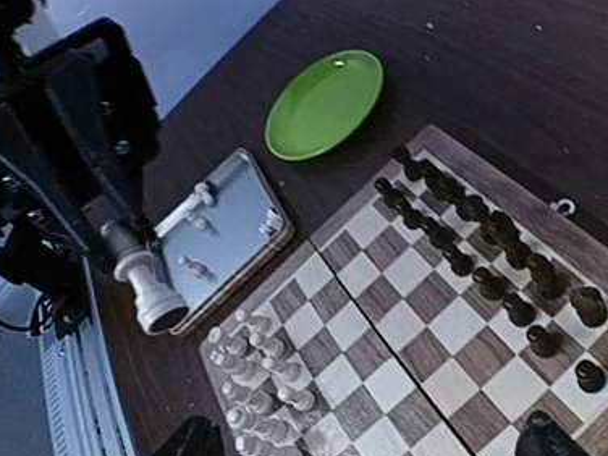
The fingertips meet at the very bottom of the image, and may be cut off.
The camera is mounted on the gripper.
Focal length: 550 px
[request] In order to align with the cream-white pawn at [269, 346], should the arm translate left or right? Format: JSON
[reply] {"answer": "left"}
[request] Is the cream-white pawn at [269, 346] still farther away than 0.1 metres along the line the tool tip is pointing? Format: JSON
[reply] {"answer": true}
